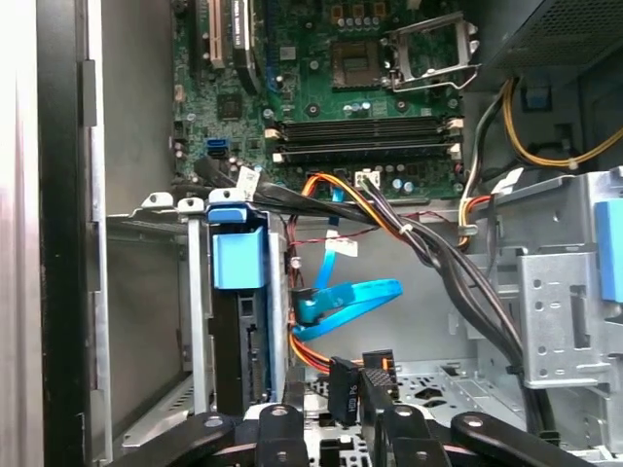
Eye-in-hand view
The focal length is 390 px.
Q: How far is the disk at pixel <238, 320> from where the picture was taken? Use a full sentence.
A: Looking through the camera, the disk at pixel <238, 320> is about 7.4 in away.
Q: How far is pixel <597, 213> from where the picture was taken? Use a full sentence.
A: Looking through the camera, pixel <597, 213> is about 6.9 in away.
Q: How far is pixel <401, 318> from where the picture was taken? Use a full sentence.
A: Looking through the camera, pixel <401, 318> is about 13.2 in away.
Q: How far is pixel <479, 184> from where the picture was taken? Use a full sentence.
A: Looking through the camera, pixel <479, 184> is about 12.8 in away.
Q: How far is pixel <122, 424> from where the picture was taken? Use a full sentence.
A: Looking through the camera, pixel <122, 424> is about 8.4 in away.
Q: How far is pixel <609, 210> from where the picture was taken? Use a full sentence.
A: Looking through the camera, pixel <609, 210> is about 6.6 in away.
